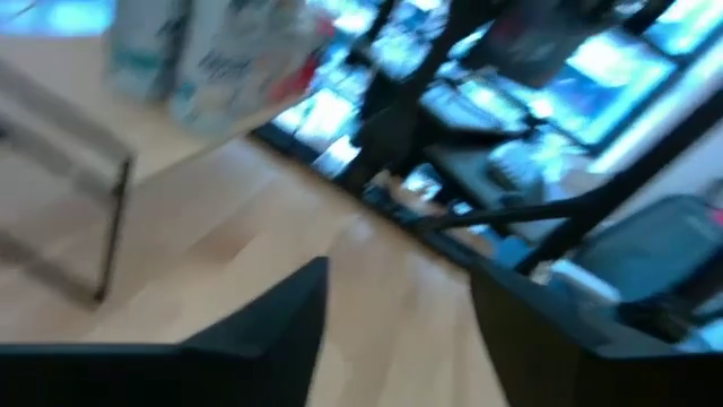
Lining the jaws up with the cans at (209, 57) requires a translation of 14.1 centimeters left and 7.0 centimeters up.
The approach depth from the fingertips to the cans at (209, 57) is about 23.2 centimeters.
